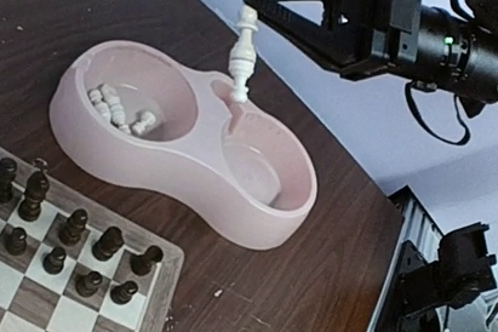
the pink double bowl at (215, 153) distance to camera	39.3 centimetres.
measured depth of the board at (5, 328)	24.2 centimetres.
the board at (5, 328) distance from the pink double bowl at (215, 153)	24.4 centimetres.
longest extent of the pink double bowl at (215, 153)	28.7 centimetres.
